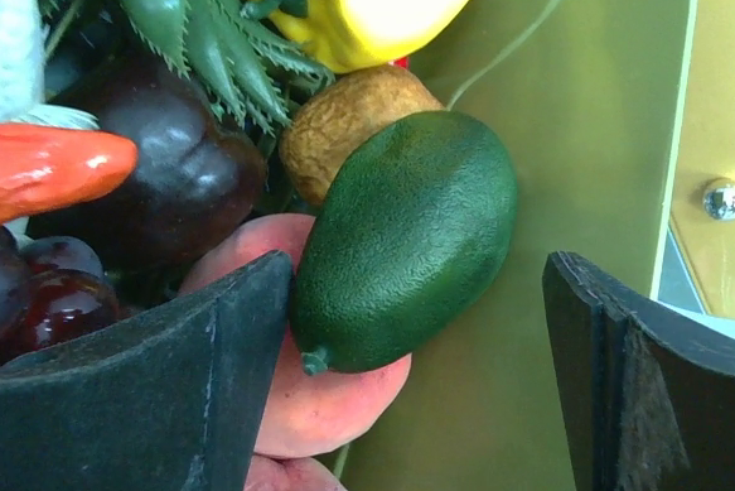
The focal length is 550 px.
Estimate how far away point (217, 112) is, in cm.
17.1
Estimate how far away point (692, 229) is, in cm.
32.3
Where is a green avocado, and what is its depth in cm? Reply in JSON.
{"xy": [407, 246], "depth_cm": 14.0}
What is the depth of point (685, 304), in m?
0.371
